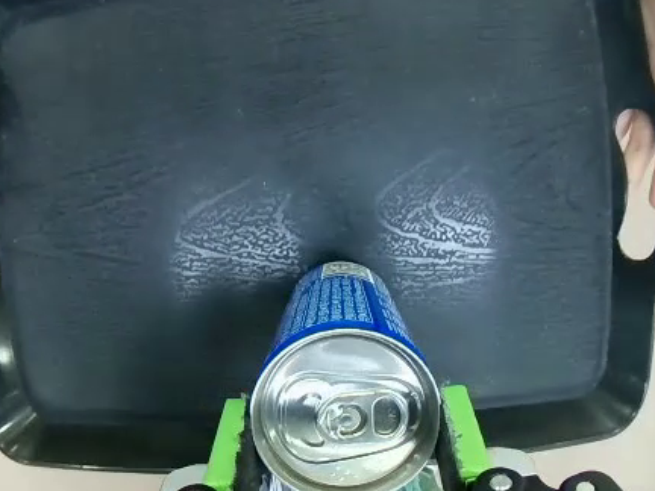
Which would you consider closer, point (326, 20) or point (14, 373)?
point (326, 20)

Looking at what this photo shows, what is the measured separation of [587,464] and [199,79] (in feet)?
1.696

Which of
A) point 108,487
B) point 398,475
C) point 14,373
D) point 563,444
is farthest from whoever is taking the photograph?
point 108,487

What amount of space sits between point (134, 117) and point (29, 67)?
75 millimetres

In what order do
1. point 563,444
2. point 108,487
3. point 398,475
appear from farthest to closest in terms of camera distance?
point 108,487, point 563,444, point 398,475

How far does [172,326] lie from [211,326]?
2.3cm

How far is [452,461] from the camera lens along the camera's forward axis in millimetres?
116

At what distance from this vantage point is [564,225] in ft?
0.941

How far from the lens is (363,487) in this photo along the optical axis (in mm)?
130

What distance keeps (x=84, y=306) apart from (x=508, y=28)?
283mm

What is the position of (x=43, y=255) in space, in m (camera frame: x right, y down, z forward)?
(-0.163, 0.004, 0.288)

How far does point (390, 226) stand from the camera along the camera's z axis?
0.287 meters

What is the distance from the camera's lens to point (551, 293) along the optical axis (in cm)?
29.2

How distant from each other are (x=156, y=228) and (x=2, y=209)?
9.9 cm

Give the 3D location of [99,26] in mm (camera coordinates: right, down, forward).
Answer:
(-124, -123, 270)

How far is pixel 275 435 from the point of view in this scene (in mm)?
130

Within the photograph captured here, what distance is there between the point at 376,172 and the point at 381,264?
0.048m

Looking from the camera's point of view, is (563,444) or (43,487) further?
(43,487)

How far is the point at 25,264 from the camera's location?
0.288m

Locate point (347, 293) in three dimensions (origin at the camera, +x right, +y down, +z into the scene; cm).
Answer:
(0.7, 1.6, 17.9)

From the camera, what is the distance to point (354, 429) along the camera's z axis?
130 mm

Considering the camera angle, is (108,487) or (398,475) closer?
(398,475)

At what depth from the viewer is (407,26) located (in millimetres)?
272
